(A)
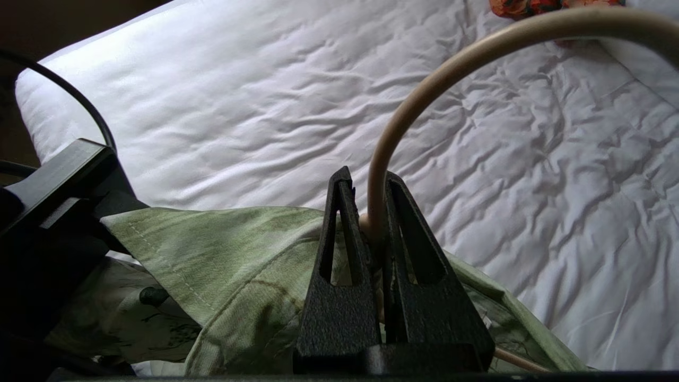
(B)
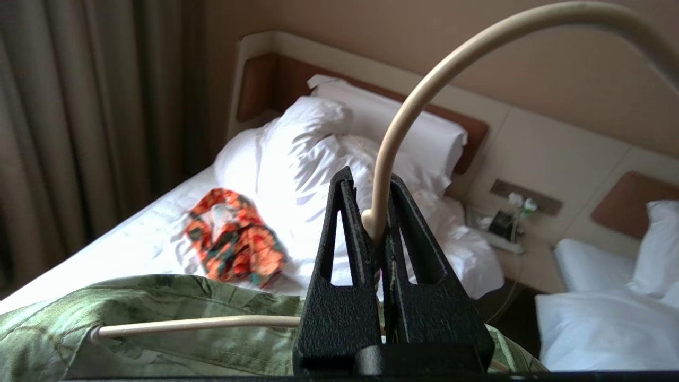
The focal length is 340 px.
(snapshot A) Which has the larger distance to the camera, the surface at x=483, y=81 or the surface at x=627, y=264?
Farther: the surface at x=483, y=81
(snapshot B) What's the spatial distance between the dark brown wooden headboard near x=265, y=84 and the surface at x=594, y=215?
Close to 1.789 m.
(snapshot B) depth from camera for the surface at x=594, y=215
Estimated at 1.722 m.
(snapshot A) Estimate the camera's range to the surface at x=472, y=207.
0.576 m or so.
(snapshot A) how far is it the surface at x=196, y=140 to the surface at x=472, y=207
Estimated: 0.483 m.
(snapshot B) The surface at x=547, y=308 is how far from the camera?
Looks like 1.419 m.
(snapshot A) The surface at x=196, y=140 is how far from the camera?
I'd say 0.585 m.
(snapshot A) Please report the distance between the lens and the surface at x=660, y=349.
Estimated at 0.500 m.
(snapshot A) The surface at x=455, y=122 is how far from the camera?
About 0.640 m from the camera.
